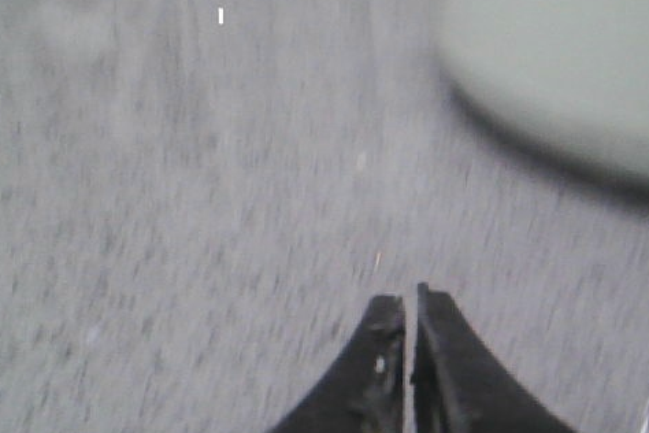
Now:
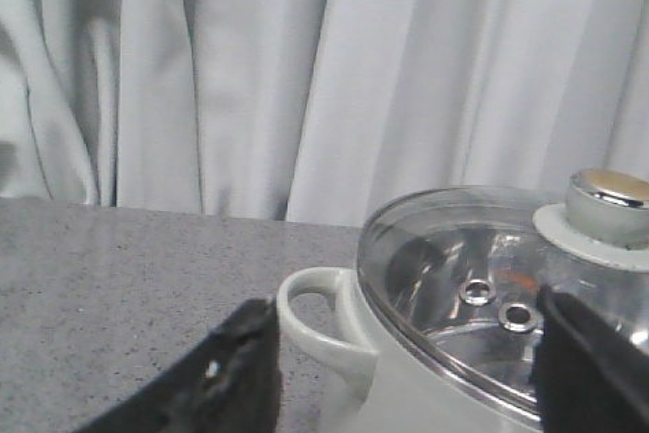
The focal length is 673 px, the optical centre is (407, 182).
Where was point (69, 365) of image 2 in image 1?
[157, 36]
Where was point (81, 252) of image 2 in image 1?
out of view
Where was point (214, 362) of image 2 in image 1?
on the gripper
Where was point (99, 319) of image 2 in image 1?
[182, 8]
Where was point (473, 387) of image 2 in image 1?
out of view
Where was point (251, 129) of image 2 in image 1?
out of view
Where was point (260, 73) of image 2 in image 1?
out of view
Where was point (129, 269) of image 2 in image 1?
out of view
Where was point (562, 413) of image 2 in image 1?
on the gripper
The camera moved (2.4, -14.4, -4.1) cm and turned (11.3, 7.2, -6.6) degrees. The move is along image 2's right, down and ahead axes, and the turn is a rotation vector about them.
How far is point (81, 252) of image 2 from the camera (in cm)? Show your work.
Same point in image 1: out of view, so can't triangulate
Depth by eye: about 56.5 cm
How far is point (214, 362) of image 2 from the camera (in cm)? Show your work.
Same point in image 1: it moves with the camera, so can't triangulate
Depth by eye: about 8.4 cm
